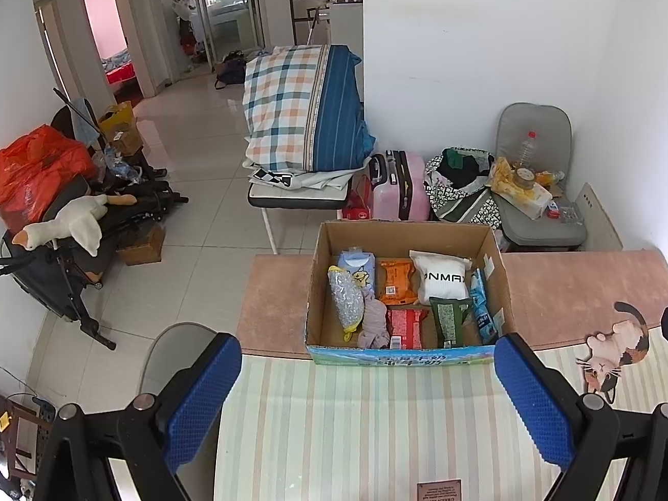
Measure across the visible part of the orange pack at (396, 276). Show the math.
Real size: about 9.9 cm
Edge pixels: (395, 258), (398, 305)
Apparent size = sqrt((398 - 395)^2 + (305 - 258)^2) = 47 px
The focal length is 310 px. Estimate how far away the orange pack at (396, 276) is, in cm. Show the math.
Depth = focal length * real size / apparent size = 310 * 9.9 / 47 = 65.3 cm
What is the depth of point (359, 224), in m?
0.617
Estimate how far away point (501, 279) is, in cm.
54.1
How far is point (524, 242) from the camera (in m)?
1.142
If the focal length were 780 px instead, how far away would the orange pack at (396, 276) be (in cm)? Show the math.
Depth = focal length * real size / apparent size = 780 * 9.9 / 47 = 164.3 cm
